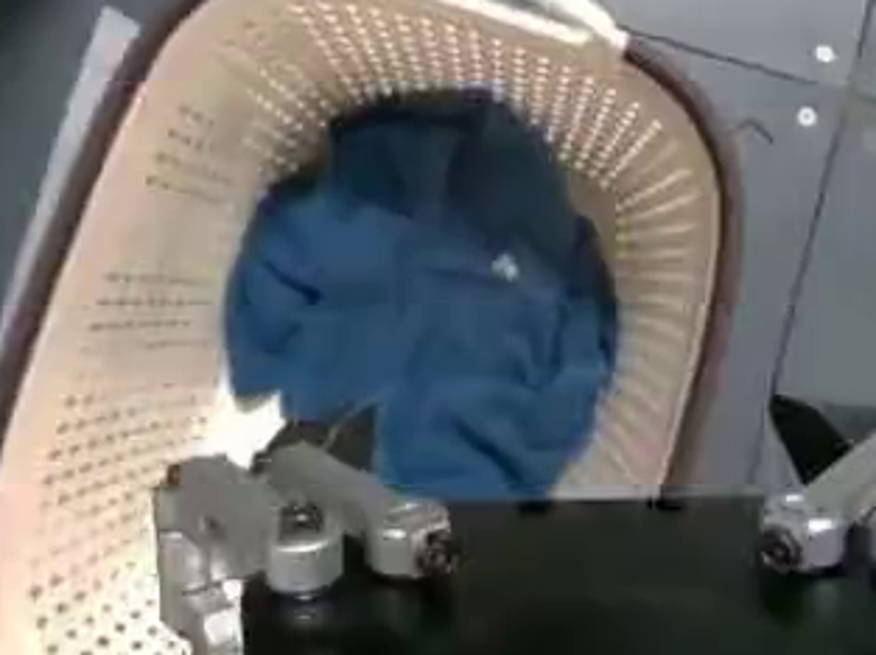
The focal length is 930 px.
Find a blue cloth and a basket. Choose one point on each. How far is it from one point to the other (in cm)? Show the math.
Blue cloth: at (418, 284), depth ≈ 46.2 cm
Basket: at (326, 29), depth ≈ 39.6 cm
Difference in the image plane ≈ 12.0 cm
Depth difference = 46.2 - 39.6 = 6.6 cm
Distance = √(difference in the image plane² + depth difference²) = √(12.0² + 6.6²) = 13.7 cm
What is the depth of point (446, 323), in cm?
46.1
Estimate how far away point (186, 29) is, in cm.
34.6
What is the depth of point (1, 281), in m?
0.478
